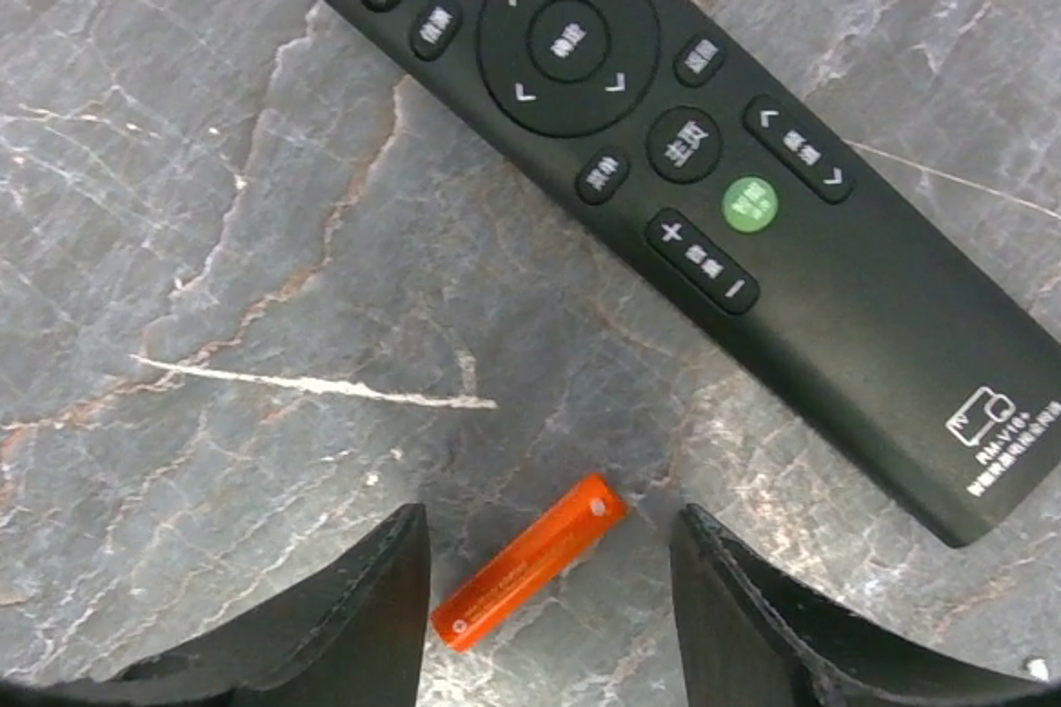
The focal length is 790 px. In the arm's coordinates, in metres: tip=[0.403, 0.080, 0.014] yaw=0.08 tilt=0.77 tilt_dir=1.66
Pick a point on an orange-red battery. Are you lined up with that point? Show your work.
Orange-red battery: at (529, 562)
Spot straight below the gripper: (550, 519)
Gap right in the picture ≈ -0.004 m
Gap up in the picture ≈ -0.008 m
Picture right, in the arm's axes = (cos(yaw), sin(yaw)) = (cos(0.08), sin(0.08)) = (0.997, 0.080)
Picture up, in the arm's axes = (-sin(yaw), cos(yaw)) = (-0.080, 0.997)
Move = gap right * picture right + gap up * picture up = -0.004 * (0.997, 0.080) + (-0.008) * (-0.080, 0.997) = (-0.003, -0.008) m
Goal = tip + move = (0.403, 0.080) + (-0.003, -0.008) = (0.400, 0.072) m
Distance to move = sqrt((-0.003)^2 + (-0.008)^2) = 0.009 m
Lined up (within 0.02 m)? 0.009 < 0.02, so yes
